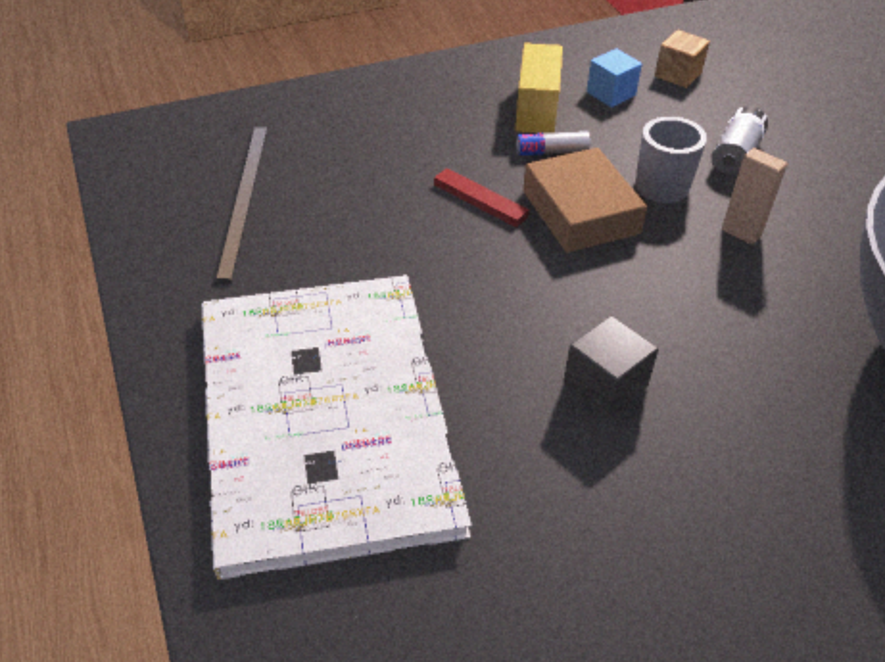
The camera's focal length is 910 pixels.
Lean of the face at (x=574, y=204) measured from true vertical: 90 deg
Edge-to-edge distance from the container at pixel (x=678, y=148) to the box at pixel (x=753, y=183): 3.4 cm
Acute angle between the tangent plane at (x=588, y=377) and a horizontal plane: 90 deg
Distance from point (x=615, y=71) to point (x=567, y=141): 7.8 cm
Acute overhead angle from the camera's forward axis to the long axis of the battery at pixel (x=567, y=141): 84 deg
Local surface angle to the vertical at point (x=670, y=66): 0 deg
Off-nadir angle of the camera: 44 deg
